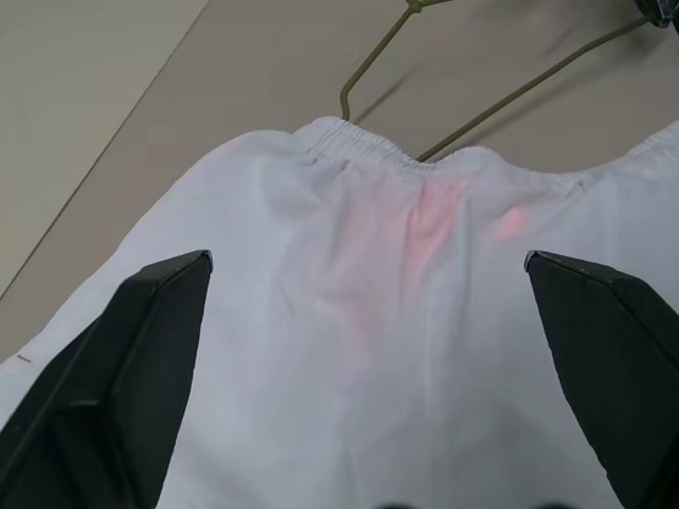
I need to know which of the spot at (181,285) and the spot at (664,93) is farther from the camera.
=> spot at (664,93)
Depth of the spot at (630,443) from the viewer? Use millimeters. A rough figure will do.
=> 73
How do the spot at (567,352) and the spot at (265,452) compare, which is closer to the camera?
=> spot at (567,352)
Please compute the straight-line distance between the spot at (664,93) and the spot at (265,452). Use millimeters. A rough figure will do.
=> 291
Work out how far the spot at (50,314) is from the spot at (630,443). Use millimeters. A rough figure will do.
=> 262
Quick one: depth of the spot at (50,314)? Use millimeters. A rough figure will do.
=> 247
